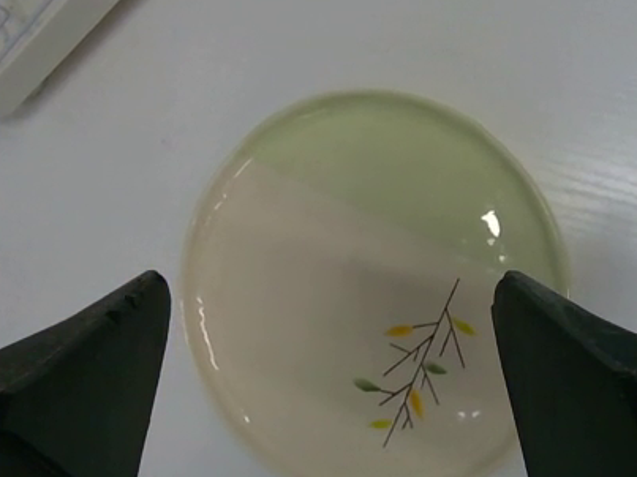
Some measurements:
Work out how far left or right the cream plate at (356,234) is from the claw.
Just about 1.3 cm right.
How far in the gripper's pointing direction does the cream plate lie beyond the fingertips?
The cream plate is 11.9 cm ahead.
